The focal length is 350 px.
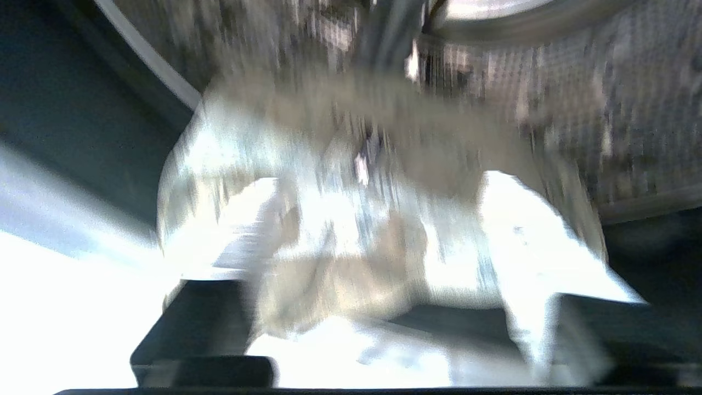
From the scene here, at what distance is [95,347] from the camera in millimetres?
503

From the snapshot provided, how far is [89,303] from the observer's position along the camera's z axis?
0.52m

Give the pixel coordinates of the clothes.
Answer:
[340,165]
